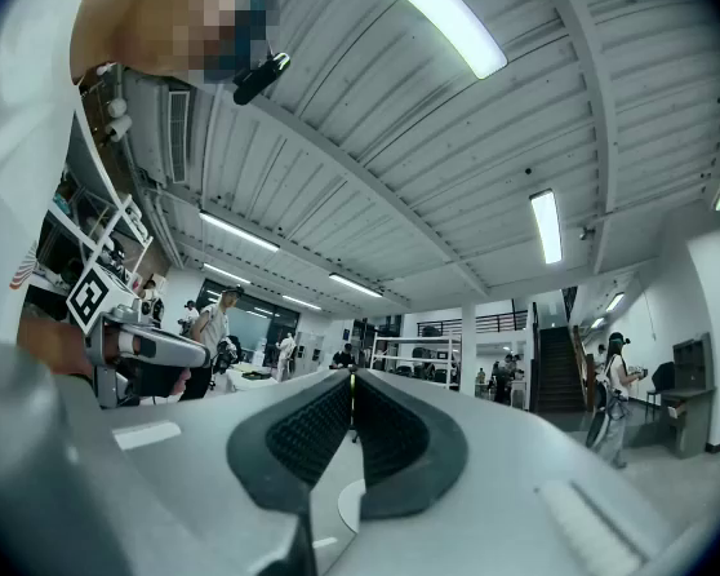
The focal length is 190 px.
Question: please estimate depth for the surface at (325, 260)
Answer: 3.58 m

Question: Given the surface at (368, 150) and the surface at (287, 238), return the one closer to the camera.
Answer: the surface at (368, 150)

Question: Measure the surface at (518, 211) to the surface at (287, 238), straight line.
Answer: 3.31 m

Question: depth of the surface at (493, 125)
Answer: 1.07 m

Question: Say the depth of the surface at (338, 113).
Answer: 1.24 m

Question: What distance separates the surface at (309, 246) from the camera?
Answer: 3.23 m

